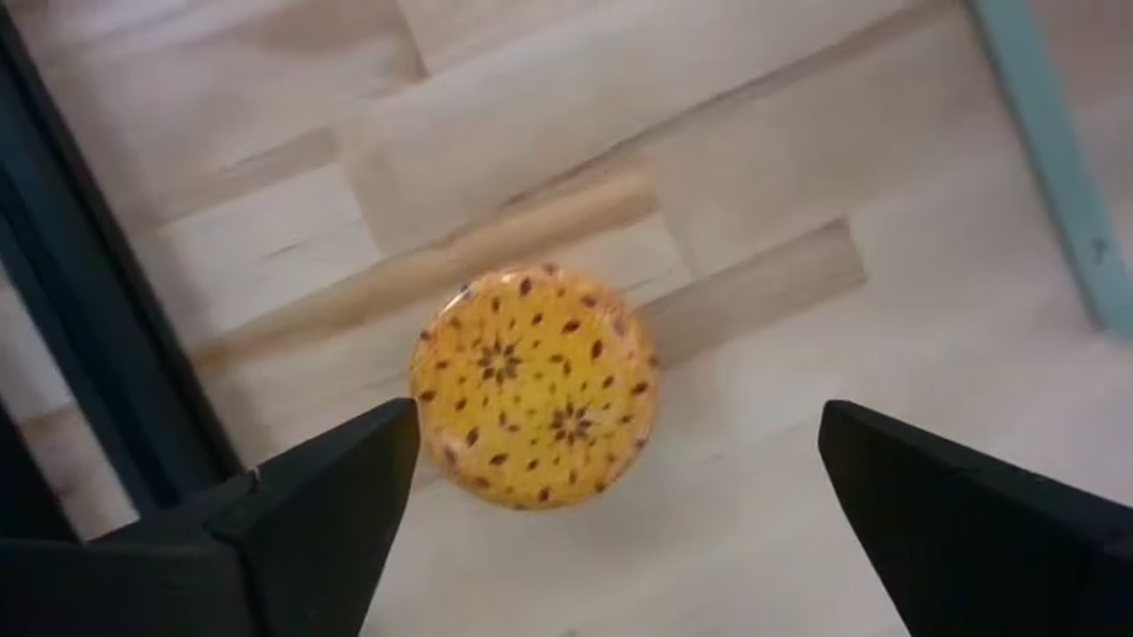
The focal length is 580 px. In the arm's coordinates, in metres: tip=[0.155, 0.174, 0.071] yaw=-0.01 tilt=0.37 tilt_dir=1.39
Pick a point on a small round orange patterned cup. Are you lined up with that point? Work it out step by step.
Small round orange patterned cup: pixel (533, 372)
Where the gripper would land: (605, 403)
Error right in the picture ≈ -0.017 m
Error up in the picture ≈ 0.008 m
Picture right, in the arm's axes = (cos(yaw), sin(yaw)) = (cos(-0.01), sin(-0.01)) = (1.000, -0.010)
Picture up, in the arm's axes = (-sin(yaw), cos(yaw)) = (0.010, 1.000)
Move = error right * picture right + error up * picture up = -0.017 * (1.000, -0.010) + 0.008 * (0.010, 1.000) = (-0.017, 0.008) m
New position = tip + move = (0.155, 0.174) + (-0.017, 0.008) = (0.138, 0.182) m
Distance to move = sqrt((-0.017)^2 + 0.008^2) = 0.019 m
Lined up (within 0.02 m)? 0.019 < 0.02, so yes
